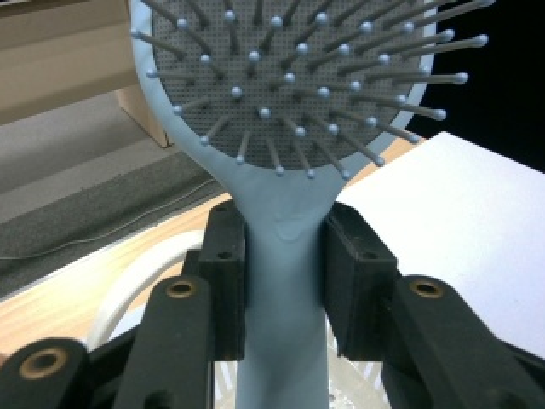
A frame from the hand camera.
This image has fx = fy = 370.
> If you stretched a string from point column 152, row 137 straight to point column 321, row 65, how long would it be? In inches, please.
73.1 inches
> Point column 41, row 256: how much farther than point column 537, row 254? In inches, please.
35.8 inches
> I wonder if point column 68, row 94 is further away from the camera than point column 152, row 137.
No
